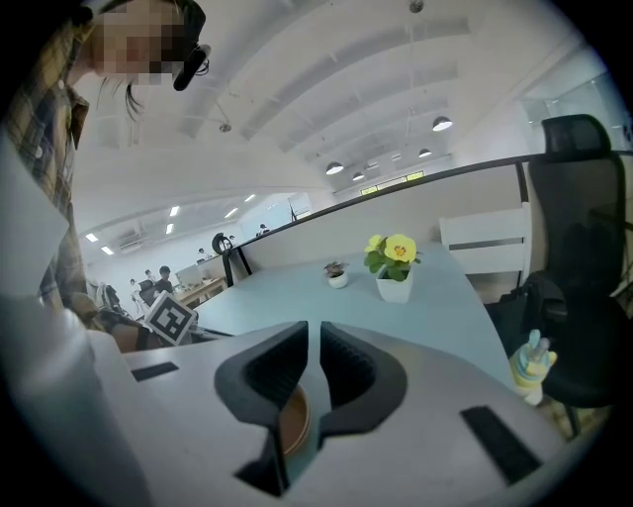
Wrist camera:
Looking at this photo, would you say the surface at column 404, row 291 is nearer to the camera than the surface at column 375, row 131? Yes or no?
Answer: yes
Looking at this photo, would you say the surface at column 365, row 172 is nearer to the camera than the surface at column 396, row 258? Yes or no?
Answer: no
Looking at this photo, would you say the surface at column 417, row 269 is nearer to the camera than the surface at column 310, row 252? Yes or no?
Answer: yes
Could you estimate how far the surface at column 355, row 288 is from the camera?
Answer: 427 mm
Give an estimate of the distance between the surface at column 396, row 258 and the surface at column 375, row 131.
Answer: 5598 mm
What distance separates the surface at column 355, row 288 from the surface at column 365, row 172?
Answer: 6123 mm
